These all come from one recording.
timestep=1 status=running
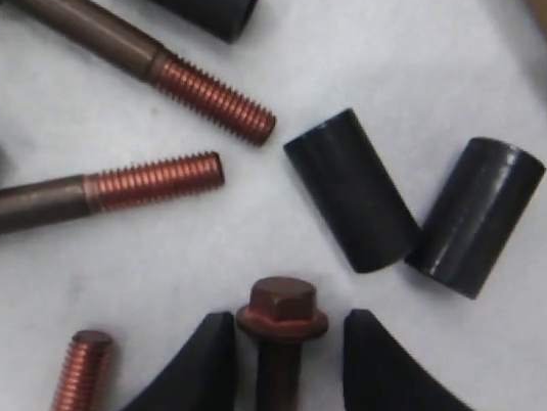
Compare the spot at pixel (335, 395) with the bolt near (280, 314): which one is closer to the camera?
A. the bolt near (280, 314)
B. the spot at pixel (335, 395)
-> A
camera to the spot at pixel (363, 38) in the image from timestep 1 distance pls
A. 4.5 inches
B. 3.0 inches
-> A
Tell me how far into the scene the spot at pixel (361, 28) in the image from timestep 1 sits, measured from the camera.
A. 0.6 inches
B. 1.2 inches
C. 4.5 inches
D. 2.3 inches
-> C
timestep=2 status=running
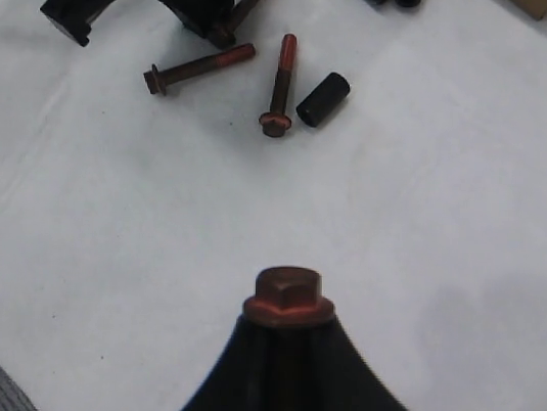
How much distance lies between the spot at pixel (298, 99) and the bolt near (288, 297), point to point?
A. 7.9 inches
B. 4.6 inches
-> A
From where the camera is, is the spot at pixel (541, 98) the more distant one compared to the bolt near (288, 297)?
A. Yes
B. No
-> A
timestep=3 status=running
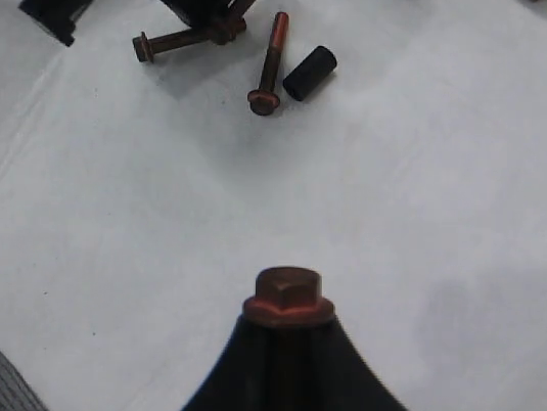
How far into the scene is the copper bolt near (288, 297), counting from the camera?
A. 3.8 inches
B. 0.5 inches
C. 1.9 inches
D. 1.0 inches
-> A
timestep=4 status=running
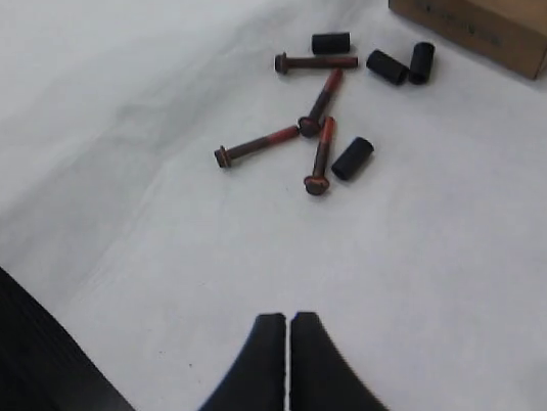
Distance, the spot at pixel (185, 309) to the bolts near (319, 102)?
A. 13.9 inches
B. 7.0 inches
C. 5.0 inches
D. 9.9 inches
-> B
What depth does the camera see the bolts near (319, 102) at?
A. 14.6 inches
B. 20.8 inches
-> A
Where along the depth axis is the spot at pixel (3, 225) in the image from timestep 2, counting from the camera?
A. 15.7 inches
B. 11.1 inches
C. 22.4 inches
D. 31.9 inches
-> B
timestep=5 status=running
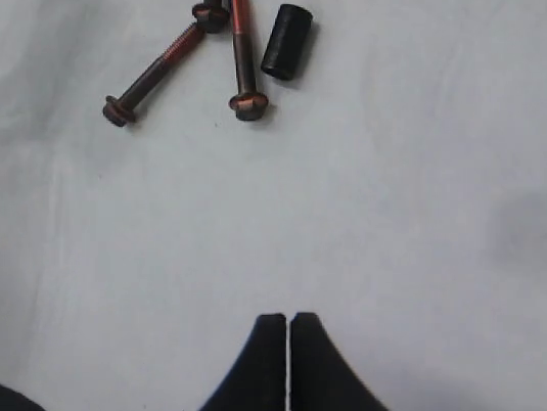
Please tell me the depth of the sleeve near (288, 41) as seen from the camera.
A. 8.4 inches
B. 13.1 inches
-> A
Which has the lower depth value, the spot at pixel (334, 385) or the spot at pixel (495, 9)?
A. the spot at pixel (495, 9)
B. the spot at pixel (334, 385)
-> B
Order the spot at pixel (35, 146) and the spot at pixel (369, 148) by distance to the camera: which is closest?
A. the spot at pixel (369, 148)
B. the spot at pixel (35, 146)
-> A
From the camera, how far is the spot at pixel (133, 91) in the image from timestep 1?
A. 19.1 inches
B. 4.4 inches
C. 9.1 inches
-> B
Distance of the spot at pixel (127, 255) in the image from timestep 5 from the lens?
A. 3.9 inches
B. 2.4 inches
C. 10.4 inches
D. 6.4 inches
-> C
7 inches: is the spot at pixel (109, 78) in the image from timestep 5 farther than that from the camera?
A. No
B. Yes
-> B
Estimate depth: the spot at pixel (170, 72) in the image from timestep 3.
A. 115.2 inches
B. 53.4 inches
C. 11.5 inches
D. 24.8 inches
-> C
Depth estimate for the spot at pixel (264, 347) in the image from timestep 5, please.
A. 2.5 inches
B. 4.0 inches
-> B
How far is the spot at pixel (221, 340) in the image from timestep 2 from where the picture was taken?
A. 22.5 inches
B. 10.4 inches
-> B
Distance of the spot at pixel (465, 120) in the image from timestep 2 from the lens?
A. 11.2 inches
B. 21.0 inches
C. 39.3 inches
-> A
